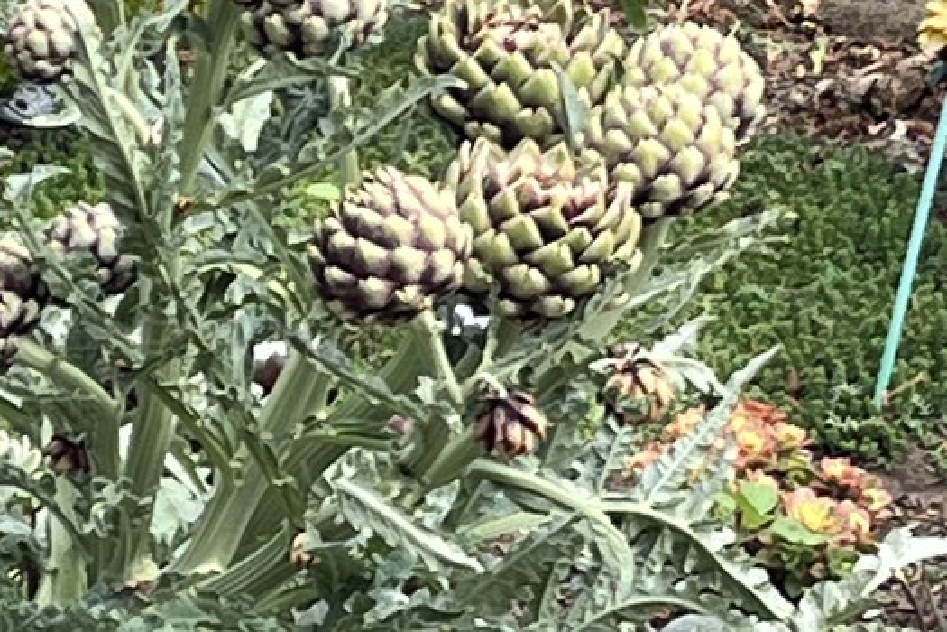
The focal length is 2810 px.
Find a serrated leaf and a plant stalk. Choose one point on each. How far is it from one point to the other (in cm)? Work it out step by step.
Serrated leaf: at (397, 528), depth ≈ 175.5 cm
Plant stalk: at (255, 484), depth ≈ 196.0 cm
Difference in the image plane ≈ 9.6 cm
Depth difference = 196.0 − 175.5 = 20.5 cm
Distance = √(difference in the image plane² + depth difference²) = √(9.6² + 20.5²) = 22.6 cm
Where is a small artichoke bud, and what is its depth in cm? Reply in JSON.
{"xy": [390, 250], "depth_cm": 161.7}
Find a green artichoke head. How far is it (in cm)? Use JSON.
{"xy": [542, 228], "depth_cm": 162.8}
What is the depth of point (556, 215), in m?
1.616
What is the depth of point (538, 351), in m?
1.713
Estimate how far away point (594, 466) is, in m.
2.067
